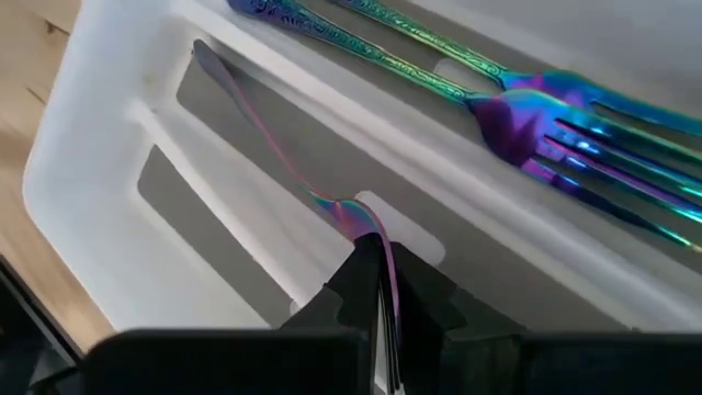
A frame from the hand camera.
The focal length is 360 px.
Question: Relative to the camera, is pixel (431, 273) farther off than the slim rainbow utensil seen at (279, 154)? Return a boolean.
Answer: False

Question: camera to pixel (389, 100) distance pls
Answer in centimetres.
Answer: 14.3 cm

Question: pixel (170, 226) further than 10 cm from cam
Return a boolean.
Answer: True

Question: Tell which is farther away: pixel (664, 64) or pixel (284, 85).
Answer: Pixel (284, 85)

Question: When you look at this picture and think about how far things are from the camera, which would you say is nearer, pixel (627, 142) or pixel (237, 213)?
Answer: Pixel (627, 142)

